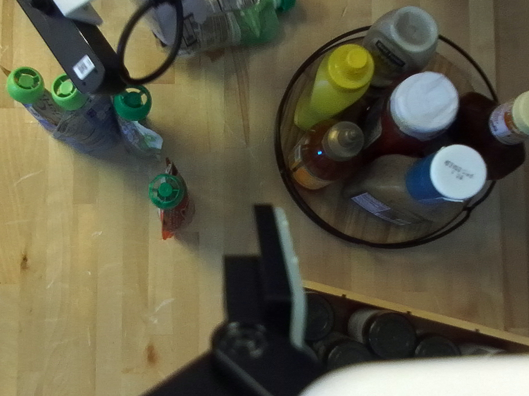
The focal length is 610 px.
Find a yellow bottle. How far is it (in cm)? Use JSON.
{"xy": [344, 71], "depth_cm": 52.2}
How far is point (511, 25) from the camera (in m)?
0.701
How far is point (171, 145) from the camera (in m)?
0.687
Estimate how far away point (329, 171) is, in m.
0.551
